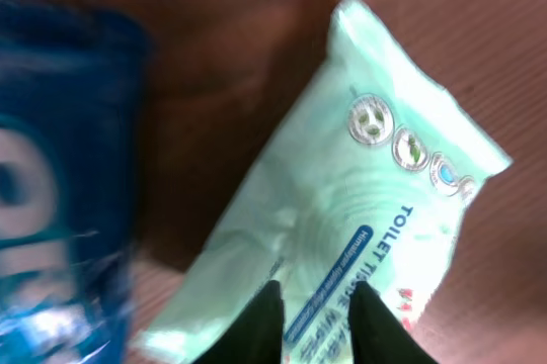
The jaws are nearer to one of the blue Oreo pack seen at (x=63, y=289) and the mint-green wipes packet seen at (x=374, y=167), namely the mint-green wipes packet.
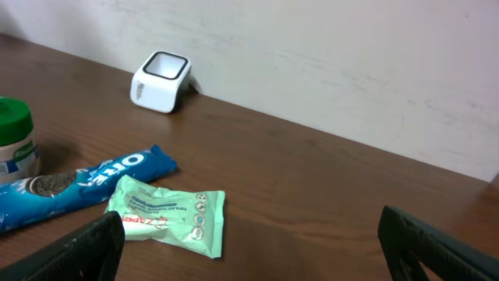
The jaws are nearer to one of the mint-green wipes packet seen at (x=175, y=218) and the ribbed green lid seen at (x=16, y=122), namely the mint-green wipes packet.
